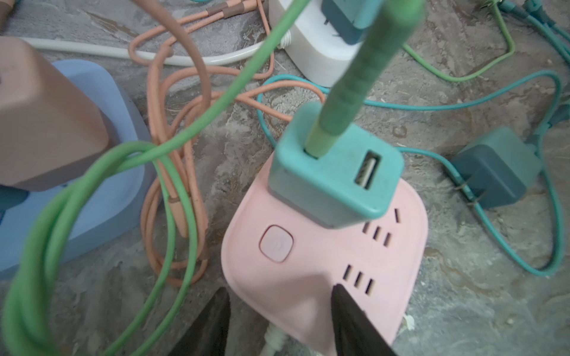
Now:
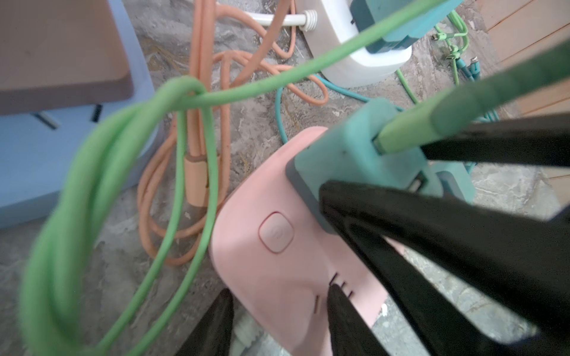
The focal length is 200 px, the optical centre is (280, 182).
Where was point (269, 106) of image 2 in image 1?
[252, 124]
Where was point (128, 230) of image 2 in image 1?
[138, 251]
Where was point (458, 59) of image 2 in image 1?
[501, 2]
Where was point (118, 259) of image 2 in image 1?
[131, 275]
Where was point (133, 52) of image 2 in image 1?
[120, 115]
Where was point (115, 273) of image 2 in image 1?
[130, 286]
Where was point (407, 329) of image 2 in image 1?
[449, 349]
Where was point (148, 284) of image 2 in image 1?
[150, 294]
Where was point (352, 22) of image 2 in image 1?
[326, 23]
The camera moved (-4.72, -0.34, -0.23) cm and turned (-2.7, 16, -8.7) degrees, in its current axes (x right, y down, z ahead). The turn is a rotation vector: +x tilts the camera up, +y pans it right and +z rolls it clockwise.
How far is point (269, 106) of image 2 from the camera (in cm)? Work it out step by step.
Match in image 1: (252, 124)
Lens distortion: small
Without the rotation = (252, 124) rotated by (2.7, -16, 8.7) degrees = (201, 100)
Parallax in x = 201 - 269 = -68 px
Pixels from centre = 201 - 280 = -79 px
Depth = (focal length * move right - pixels from centre * move ahead) / parallax = (200 * (-4.72) - (-79) * (-0.23)) / (-68) = (-944 - 18.17) / (-68) = -962.17 / (-68) = 14.1 cm
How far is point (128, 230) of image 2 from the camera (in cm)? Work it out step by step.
Match in image 1: (138, 251)
Lens distortion: small
Without the rotation = (138, 251) rotated by (2.7, -16, 8.7) degrees = (21, 227)
Parallax in x = 21 - 128 = -107 px
Pixels from centre = 21 - 280 = -259 px
Depth = (focal length * move right - pixels from centre * move ahead) / parallax = (200 * (-4.72) - (-259) * (-0.23)) / (-107) = (-944 - 59.57) / (-107) = -1003.57 / (-107) = 9.4 cm
